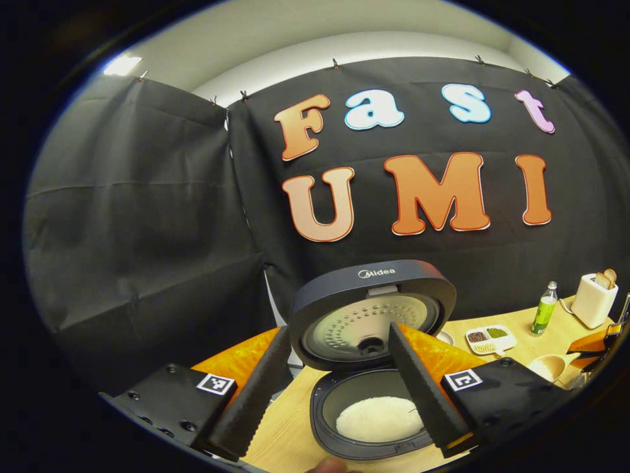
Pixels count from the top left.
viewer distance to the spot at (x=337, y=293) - 20.0cm
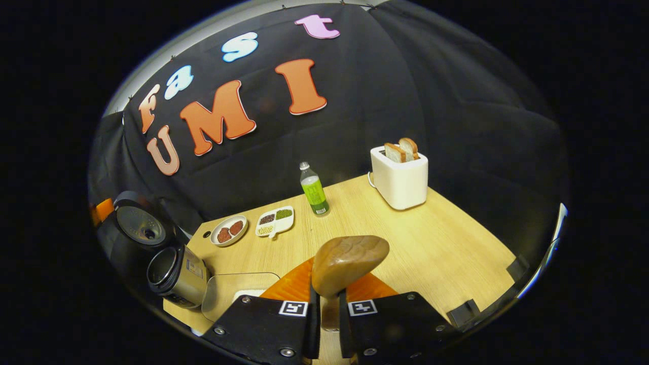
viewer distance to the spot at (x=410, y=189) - 40.1cm
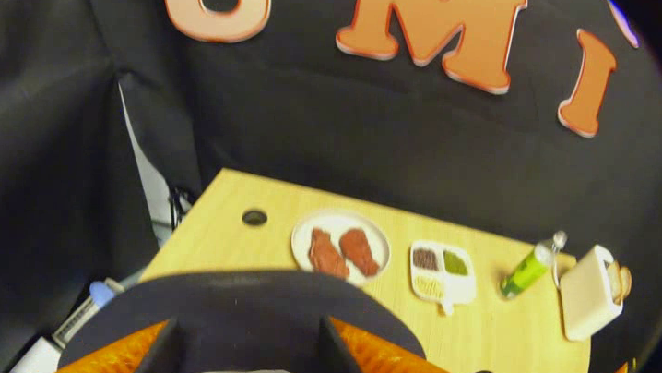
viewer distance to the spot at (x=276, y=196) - 72.0cm
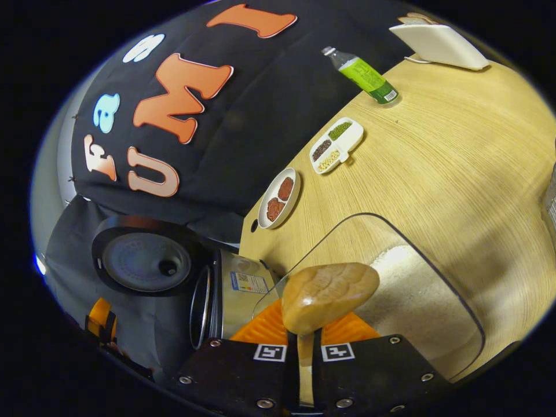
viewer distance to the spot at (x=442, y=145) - 16.9cm
